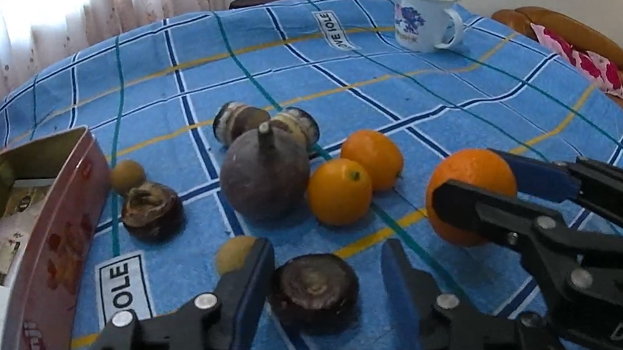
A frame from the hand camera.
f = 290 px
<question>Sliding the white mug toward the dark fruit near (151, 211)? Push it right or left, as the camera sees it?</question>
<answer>Left</answer>
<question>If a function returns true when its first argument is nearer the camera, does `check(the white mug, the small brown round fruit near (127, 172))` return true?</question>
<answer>No</answer>
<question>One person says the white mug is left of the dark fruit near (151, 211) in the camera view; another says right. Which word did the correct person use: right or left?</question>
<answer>Right</answer>
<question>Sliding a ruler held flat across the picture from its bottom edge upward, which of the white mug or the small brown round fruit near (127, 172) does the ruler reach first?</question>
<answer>The small brown round fruit</answer>
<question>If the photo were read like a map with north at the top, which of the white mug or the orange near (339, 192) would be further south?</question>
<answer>The orange</answer>
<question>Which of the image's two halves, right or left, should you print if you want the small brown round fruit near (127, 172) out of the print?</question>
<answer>Right</answer>
